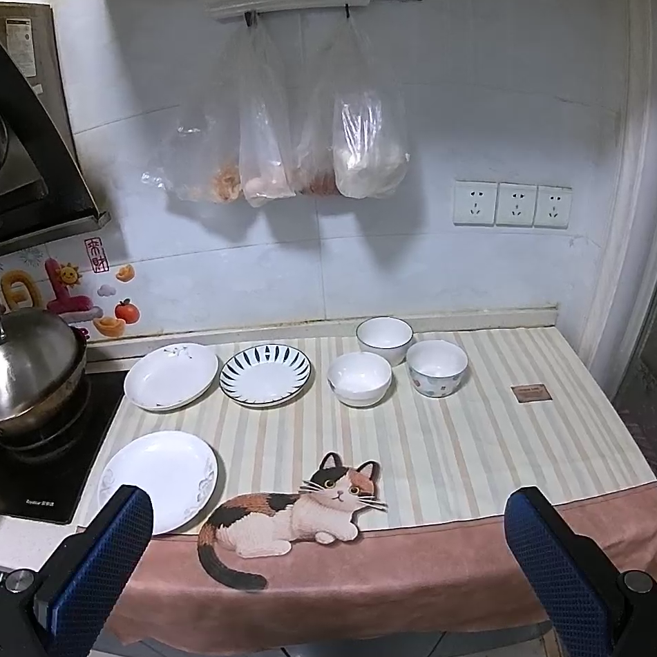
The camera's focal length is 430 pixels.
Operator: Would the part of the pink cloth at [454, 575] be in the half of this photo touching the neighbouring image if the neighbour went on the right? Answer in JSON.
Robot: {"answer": "yes"}
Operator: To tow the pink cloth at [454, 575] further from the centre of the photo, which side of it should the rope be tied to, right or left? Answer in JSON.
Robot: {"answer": "right"}
